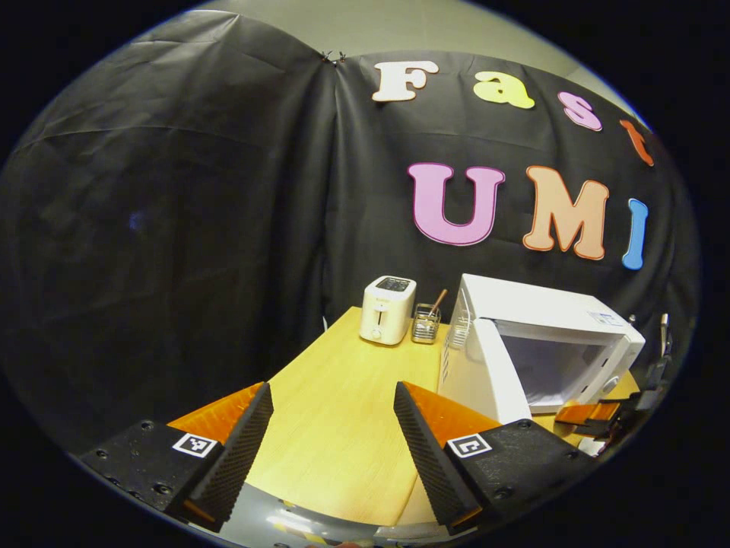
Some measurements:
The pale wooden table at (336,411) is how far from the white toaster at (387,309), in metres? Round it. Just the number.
0.31
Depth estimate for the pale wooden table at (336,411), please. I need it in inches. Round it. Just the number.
15
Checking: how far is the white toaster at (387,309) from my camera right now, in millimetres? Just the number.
600
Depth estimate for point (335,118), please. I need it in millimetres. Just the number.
767
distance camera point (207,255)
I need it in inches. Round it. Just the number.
18
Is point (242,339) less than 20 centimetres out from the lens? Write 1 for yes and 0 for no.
0
